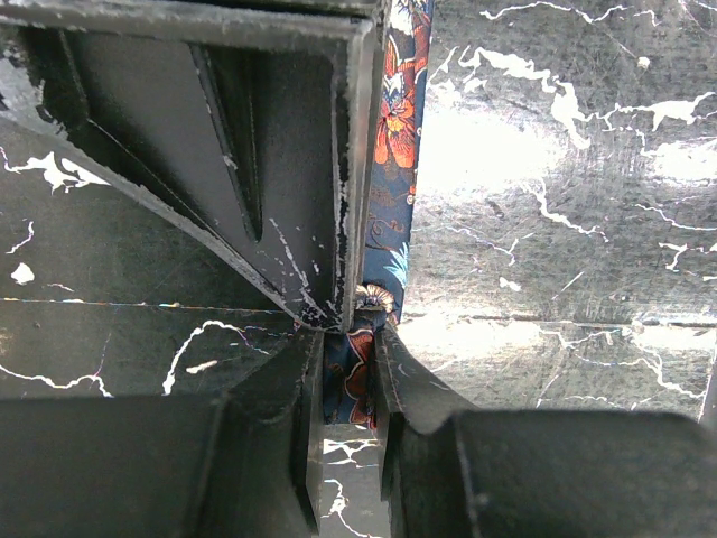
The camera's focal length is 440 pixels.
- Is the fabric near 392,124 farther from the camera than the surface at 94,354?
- No.
